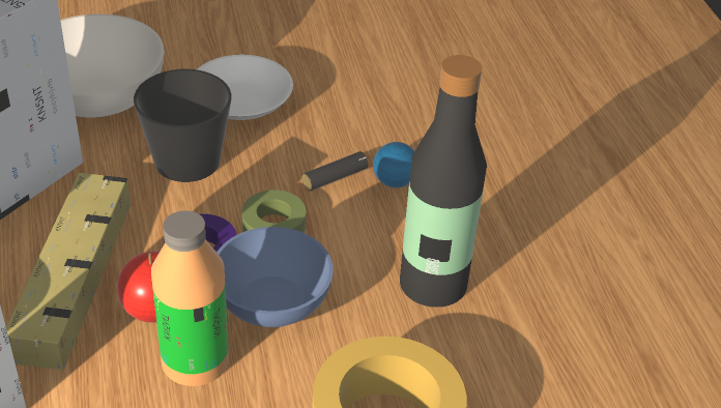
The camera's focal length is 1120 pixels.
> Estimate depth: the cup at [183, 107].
109.2 cm
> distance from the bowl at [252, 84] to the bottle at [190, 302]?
41.3 cm
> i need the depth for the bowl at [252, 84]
118.4 cm
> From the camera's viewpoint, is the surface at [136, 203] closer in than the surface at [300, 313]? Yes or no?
no
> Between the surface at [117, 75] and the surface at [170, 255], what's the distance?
42.8 cm
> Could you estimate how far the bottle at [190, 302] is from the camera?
82.3 cm
